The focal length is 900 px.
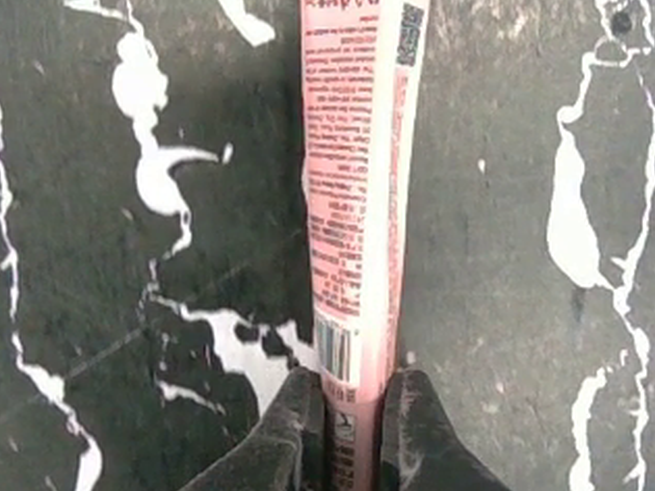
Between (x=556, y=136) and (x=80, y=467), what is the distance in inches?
3.87

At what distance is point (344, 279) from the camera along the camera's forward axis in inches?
5.15

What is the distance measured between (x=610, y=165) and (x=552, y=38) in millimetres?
24

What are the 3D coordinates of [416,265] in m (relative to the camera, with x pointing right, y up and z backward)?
(0.016, -0.003, -0.153)

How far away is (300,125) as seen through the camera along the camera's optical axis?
0.488 ft

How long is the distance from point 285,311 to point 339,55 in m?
0.046

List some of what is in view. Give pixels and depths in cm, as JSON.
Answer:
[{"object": "slim pink stick", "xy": [362, 173], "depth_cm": 12.6}]

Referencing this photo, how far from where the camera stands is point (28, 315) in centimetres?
15.2

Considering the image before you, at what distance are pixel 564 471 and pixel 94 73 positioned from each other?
0.346 feet

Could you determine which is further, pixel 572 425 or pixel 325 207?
pixel 572 425

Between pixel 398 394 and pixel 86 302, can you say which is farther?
pixel 86 302

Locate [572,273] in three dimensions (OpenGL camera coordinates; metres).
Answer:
(0.043, -0.005, -0.154)

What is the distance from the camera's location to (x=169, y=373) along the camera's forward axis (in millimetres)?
154

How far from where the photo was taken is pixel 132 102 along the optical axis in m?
0.147

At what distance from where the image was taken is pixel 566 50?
0.149 metres

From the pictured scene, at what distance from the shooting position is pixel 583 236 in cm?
15.4

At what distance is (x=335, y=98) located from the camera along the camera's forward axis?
0.426ft
